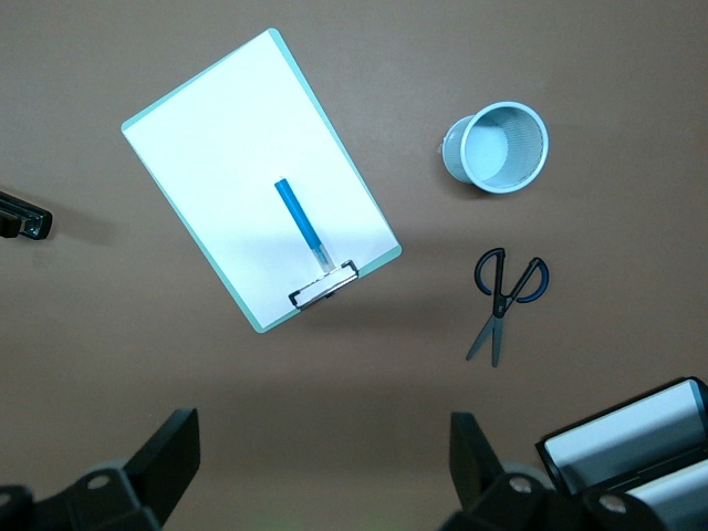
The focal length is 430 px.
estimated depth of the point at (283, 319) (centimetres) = 56.8
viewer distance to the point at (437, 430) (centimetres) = 60.9
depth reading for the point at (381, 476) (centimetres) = 62.4
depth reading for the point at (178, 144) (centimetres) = 51.9
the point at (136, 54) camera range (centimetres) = 49.8
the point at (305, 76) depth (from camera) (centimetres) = 50.7
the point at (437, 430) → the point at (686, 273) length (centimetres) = 39.7
